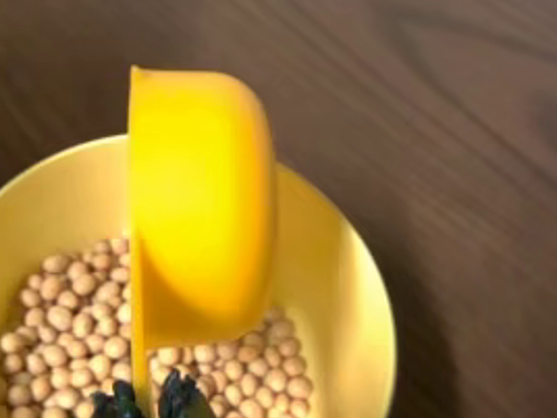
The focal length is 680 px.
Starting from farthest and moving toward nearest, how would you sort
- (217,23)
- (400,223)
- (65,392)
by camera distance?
(217,23) > (400,223) > (65,392)

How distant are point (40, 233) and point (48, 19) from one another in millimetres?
188

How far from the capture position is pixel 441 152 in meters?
0.327

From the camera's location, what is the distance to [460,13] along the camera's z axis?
38.3cm

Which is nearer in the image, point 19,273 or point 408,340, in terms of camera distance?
point 19,273

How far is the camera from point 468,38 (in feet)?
1.221

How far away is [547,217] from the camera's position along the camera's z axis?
0.315 m

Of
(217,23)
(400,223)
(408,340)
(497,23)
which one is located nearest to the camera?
(408,340)

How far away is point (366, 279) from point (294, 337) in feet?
0.134

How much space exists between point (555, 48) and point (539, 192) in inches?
3.74

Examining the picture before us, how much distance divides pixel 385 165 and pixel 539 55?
0.114m

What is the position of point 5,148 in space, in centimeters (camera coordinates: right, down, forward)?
(-12.5, -2.8, 29.2)

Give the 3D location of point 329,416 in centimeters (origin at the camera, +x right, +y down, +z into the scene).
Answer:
(1.3, 5.7, 19.3)

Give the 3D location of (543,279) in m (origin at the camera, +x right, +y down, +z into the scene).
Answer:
(0.102, 0.028, 0.296)

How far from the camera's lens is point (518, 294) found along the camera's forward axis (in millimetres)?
291

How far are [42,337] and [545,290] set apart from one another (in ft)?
0.658

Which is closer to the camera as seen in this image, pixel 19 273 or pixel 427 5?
pixel 19 273

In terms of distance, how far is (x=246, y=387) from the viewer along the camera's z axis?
0.200 m

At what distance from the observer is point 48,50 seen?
32.9 centimetres

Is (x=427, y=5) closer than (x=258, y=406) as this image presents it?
No

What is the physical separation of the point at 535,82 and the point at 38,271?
0.265m

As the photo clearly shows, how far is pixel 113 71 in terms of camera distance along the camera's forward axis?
32.7 cm

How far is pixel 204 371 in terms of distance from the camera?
201 mm
